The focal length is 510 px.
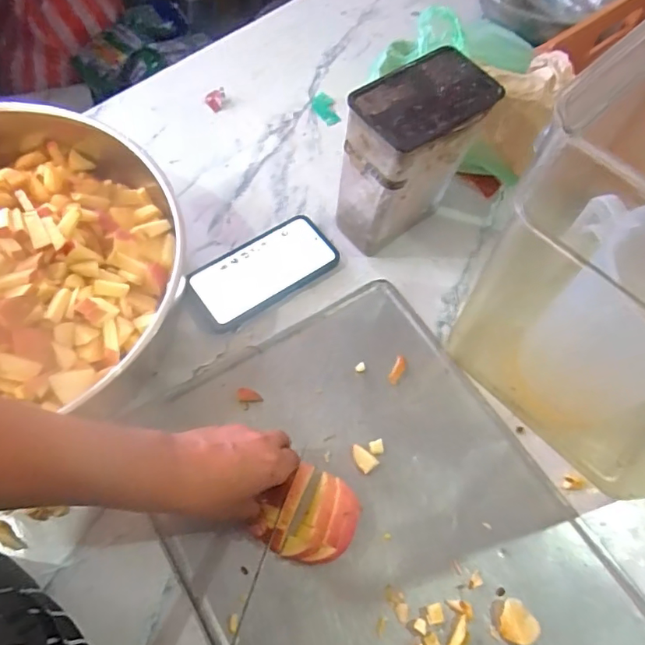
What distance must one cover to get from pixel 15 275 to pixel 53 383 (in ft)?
0.34

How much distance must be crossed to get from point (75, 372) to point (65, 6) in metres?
1.41

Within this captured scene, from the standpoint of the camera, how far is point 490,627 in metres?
0.44

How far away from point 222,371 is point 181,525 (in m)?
0.15

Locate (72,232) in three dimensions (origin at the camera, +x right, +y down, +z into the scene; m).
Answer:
(-0.238, -0.086, 0.489)

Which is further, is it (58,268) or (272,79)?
(272,79)

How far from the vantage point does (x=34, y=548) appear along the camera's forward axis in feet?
1.45

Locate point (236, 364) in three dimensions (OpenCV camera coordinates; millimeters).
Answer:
(-89, 44, 529)

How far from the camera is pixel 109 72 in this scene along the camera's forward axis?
62.76 inches

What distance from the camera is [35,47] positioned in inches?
54.96

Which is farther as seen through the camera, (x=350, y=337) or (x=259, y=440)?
(x=350, y=337)

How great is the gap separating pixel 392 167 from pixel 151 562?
412 millimetres

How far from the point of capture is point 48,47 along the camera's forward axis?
1.46 metres

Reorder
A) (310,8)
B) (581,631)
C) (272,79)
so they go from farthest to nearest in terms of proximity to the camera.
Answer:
(310,8), (272,79), (581,631)

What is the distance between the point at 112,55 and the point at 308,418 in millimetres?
1517

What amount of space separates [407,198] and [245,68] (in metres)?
0.37

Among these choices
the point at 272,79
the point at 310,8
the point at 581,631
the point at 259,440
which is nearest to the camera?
the point at 259,440

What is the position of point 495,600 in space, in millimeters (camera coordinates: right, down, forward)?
(151, 243, 448)

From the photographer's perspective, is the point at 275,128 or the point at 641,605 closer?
the point at 641,605

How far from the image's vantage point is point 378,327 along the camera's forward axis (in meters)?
0.56

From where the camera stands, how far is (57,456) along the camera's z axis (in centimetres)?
31.9

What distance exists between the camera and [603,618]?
17.63 inches

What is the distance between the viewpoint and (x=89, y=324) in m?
0.46
